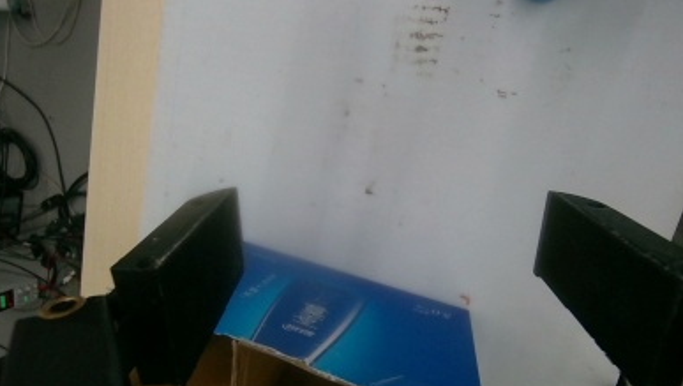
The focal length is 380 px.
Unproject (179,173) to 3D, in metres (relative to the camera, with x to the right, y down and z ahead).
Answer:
(-0.172, -0.020, 0.411)

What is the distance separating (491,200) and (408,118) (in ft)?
0.339

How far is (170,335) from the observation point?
2.78 inches

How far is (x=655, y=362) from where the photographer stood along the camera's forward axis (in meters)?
0.065

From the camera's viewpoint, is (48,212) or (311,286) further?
(48,212)

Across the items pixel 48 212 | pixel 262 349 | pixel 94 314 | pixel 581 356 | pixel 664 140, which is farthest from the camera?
pixel 48 212

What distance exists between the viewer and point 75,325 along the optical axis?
0.061 metres

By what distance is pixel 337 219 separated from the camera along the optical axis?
0.374 meters

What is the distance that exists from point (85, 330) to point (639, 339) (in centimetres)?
9.5

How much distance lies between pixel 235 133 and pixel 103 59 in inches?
7.61

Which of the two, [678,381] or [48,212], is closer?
[678,381]

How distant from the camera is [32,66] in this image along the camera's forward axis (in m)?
1.249

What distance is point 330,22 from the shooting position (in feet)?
1.157

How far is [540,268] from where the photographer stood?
102mm

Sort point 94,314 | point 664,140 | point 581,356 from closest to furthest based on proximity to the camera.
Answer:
point 94,314 < point 664,140 < point 581,356

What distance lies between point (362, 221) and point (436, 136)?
0.343 feet

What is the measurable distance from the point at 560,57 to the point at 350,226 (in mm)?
232

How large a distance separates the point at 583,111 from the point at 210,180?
35.3 centimetres

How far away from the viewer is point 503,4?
31.5 centimetres

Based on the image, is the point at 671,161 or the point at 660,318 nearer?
the point at 660,318

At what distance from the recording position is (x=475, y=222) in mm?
342

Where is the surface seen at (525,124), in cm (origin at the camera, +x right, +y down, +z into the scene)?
(15.7, -5.9, 32.2)

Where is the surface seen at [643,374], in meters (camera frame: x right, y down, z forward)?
(0.056, 0.033, 0.068)
